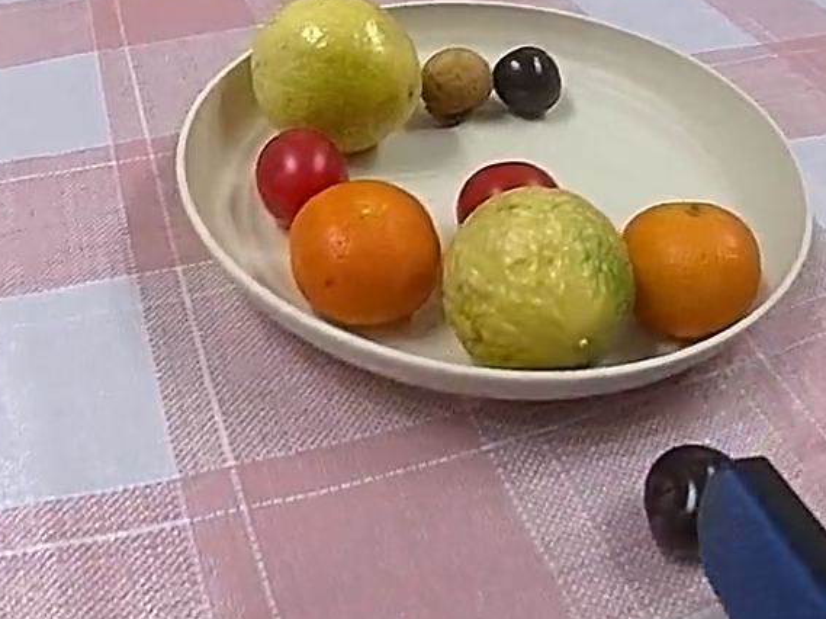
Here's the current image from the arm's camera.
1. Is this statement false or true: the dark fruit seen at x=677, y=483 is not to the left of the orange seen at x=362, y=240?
true
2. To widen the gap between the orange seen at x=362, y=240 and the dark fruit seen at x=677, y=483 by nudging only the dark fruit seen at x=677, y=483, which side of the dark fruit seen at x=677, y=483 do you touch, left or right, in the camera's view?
left
